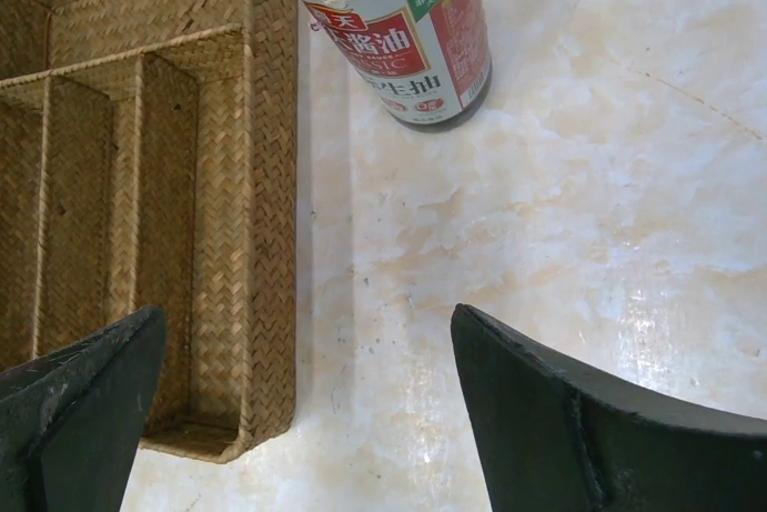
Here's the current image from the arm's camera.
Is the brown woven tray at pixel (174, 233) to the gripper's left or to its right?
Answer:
left
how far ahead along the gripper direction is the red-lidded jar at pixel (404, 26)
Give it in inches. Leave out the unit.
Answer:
3.5
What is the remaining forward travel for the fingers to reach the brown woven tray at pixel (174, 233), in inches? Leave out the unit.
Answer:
5.6
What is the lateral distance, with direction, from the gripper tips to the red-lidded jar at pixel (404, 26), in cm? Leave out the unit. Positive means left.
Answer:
-3.4
